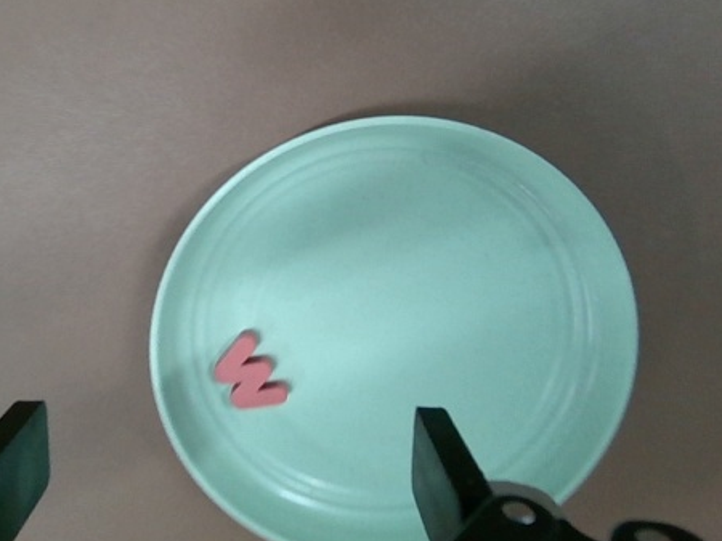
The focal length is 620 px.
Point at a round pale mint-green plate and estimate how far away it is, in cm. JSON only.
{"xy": [411, 260], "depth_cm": 27.0}
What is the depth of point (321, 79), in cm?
26.1
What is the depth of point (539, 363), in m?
0.27
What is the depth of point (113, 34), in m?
0.26
